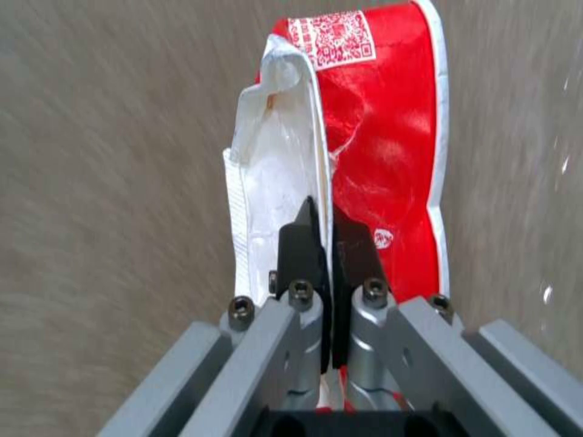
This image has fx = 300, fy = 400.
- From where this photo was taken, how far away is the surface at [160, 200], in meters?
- roughly 0.194 m
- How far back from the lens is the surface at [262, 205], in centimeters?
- roughly 17.0 cm
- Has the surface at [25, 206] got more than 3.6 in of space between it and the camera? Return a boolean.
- true
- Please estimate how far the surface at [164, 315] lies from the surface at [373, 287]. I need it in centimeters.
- roughly 14.3 cm
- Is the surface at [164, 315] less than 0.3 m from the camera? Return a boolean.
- true
